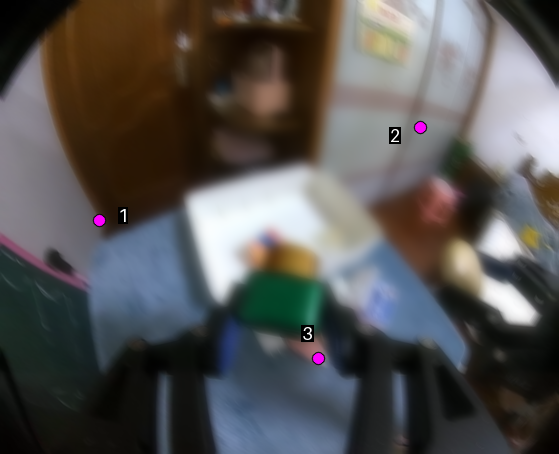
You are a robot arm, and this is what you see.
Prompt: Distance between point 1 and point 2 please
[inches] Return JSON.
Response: {"estimate_in": 90.3}

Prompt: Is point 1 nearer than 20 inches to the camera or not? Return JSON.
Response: {"estimate": false}

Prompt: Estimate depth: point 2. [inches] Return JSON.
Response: {"estimate_in": 43.6}

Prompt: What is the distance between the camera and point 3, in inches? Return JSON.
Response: {"estimate_in": 11.2}

